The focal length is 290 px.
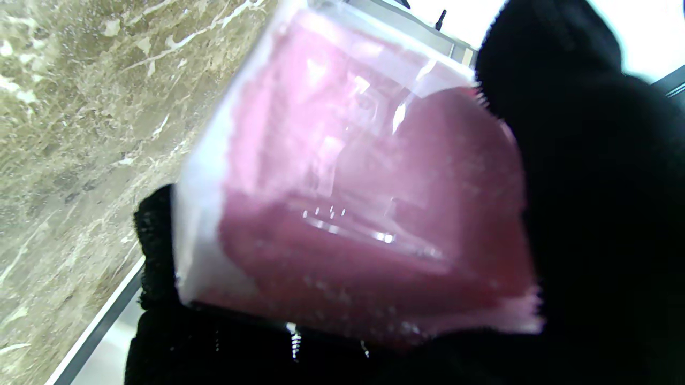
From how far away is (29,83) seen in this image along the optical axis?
0.555 feet

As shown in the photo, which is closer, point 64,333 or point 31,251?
point 31,251

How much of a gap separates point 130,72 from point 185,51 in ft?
0.22

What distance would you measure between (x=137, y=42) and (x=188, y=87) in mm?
94

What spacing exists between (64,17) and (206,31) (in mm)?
148

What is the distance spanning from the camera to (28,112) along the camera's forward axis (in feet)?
0.58

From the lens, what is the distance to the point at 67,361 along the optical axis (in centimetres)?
39.0

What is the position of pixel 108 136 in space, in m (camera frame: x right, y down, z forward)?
(-0.194, -0.047, 0.252)

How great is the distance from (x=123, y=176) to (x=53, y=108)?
11.9 centimetres

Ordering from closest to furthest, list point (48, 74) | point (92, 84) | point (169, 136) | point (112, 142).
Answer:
point (48, 74), point (92, 84), point (112, 142), point (169, 136)

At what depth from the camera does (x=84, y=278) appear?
0.33 m

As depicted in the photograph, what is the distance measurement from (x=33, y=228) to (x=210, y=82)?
226 millimetres

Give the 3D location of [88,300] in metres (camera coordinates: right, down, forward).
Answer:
(-0.306, 0.138, 0.363)

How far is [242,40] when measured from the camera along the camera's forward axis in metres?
0.38

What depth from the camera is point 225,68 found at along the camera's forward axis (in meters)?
0.37

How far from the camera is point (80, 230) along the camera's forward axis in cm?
28.3

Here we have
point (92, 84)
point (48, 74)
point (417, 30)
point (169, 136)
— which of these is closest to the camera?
point (48, 74)

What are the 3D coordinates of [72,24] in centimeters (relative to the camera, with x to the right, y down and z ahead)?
(-15.8, -10.1, 17.4)

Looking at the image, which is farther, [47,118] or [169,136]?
[169,136]

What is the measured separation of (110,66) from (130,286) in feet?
1.27

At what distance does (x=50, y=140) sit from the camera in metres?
0.20

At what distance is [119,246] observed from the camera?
0.37 m
